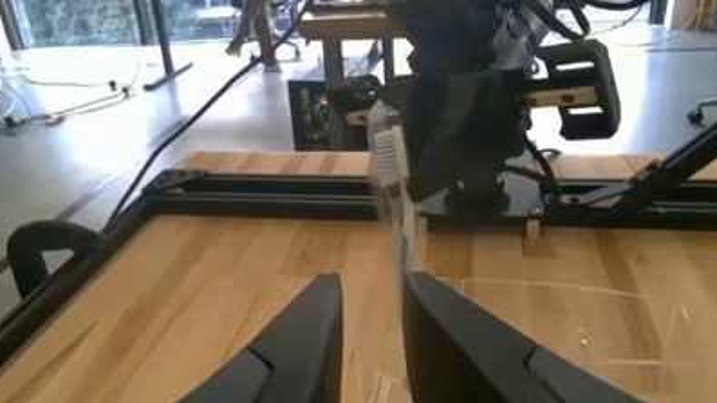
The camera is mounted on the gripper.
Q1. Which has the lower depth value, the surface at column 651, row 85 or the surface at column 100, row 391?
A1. surface at column 100, row 391

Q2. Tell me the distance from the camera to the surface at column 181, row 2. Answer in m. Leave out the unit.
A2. 4.42

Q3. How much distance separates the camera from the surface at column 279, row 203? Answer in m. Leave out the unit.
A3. 0.64

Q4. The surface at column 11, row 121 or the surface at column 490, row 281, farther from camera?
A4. surface at column 11, row 121

